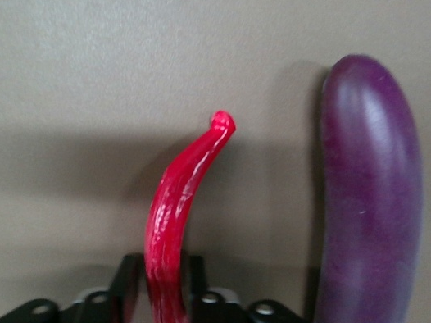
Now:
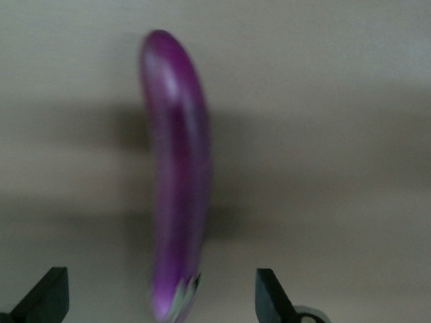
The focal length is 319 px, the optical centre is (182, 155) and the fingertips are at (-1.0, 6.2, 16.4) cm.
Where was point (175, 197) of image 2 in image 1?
[367, 305]
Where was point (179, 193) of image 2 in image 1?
[372, 302]
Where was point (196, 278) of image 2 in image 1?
out of view
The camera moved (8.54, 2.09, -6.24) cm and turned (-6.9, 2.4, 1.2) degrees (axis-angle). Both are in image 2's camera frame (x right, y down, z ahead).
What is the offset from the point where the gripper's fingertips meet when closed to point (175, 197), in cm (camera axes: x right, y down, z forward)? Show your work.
Same point in image 1: (367, 305)
Lens distortion: small
Without the rotation = (367, 305) rotated by (6.9, -2.4, -1.2) degrees = (344, 254)
Parallax in x = 344 - 175 = 169 px
Pixels from centre = 344 - 182 = 162 px
Depth = (focal length * move right - pixels from centre * move ahead) / parallax = (319 * 8.54 - 162 * (-6.24)) / 169 = (2724.26 - (-1010.88)) / 169 = 3735.14 / 169 = 22.1 cm
Right of the camera = (x - centre x) * depth / focal length = (175 - 182) * 22.1 / 319 = -0.5 cm
Down from the camera = (y - centre y) * depth / focal length = (197 - 155) * 22.1 / 319 = 2.9 cm
From the fingertips = (right, down, depth) - fingertips = (-0.5, 2.9, 22.1) - (-1.0, 6.2, 16.4) = (0.5, -3.3, 5.7) cm
Would closing now pinch that exact spot? no
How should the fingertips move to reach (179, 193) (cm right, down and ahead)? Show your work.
Same point in image 1: (372, 302)
Lens distortion: small
Without the rotation = (372, 302) rotated by (6.9, -2.4, -1.2) degrees = (349, 251)
Parallax in x = 349 - 179 = 170 px
Pixels from centre = 349 - 182 = 167 px
Depth = (focal length * move right - pixels from centre * move ahead) / parallax = (319 * 8.54 - 167 * (-6.24)) / 170 = (2724.26 - (-1042.08)) / 170 = 3766.34 / 170 = 22.2 cm
Right of the camera = (x - centre x) * depth / focal length = (179 - 182) * 22.2 / 319 = -0.2 cm
Down from the camera = (y - centre y) * depth / focal length = (193 - 155) * 22.2 / 319 = 2.6 cm
From the fingertips = (right, down, depth) - fingertips = (-0.2, 2.6, 22.2) - (-1.0, 6.2, 16.4) = (0.8, -3.6, 5.8) cm
Would closing now pinch that exact spot? no
